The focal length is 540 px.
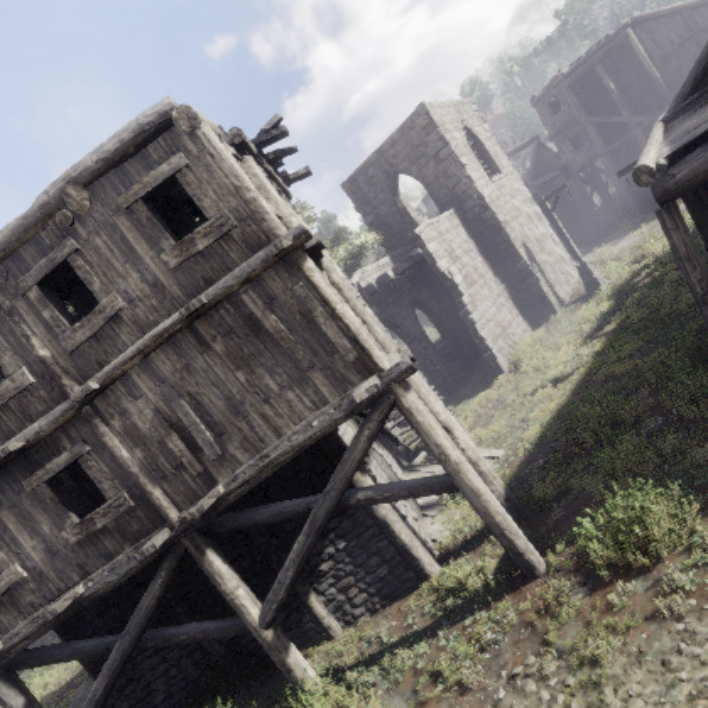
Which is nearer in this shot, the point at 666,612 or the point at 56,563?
the point at 666,612

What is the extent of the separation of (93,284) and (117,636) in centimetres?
651

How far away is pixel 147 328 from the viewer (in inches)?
383

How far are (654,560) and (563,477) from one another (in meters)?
4.49

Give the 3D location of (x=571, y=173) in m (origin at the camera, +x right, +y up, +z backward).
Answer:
(15.29, 12.51, -37.41)

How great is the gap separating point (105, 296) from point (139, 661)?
8.44m

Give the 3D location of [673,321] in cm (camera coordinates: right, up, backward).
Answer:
(988, 98, -1598)

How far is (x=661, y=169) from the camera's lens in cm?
1010

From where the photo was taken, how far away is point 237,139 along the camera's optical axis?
1120 cm

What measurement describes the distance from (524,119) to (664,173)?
74592 mm

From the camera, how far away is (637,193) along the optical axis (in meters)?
37.2

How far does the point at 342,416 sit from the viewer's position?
9459 mm

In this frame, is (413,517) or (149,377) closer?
(149,377)

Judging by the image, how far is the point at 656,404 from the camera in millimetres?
12092

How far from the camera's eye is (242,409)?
964 centimetres

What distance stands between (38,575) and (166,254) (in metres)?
6.28

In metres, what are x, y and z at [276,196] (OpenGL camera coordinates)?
(-1.54, 3.20, -11.58)

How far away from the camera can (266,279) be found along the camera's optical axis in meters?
9.48

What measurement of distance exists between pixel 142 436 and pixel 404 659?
6.20 metres

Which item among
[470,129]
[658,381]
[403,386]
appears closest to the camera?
[403,386]

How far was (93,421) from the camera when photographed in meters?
9.84

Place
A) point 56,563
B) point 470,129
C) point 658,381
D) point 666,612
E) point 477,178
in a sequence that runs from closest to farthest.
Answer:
point 666,612 → point 56,563 → point 658,381 → point 477,178 → point 470,129
